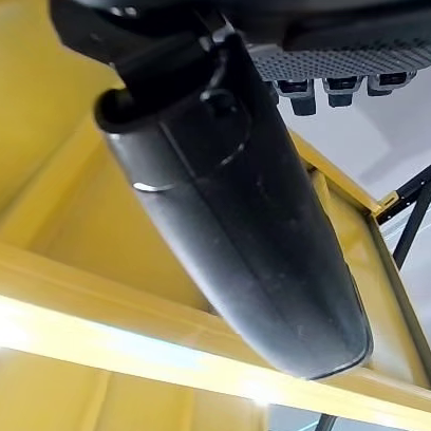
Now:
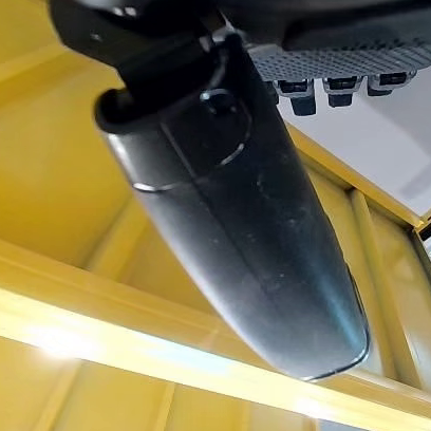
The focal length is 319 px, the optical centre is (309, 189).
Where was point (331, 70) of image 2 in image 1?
on the gripper
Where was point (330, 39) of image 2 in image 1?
on the gripper
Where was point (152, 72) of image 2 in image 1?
on the gripper
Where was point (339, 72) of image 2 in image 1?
on the gripper
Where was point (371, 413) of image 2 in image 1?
[320, 398]
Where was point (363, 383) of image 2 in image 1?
hidden
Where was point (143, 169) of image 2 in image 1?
on the gripper
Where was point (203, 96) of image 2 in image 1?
on the gripper
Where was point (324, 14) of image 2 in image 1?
on the gripper
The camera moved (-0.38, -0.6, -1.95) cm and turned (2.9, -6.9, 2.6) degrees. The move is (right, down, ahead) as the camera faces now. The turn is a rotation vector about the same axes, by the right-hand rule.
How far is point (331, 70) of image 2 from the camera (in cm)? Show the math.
In image 1: it moves with the camera, so can't triangulate
Depth ≈ 7.2 cm
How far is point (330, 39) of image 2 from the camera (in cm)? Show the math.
In image 1: it moves with the camera, so can't triangulate
Depth ≈ 5.7 cm
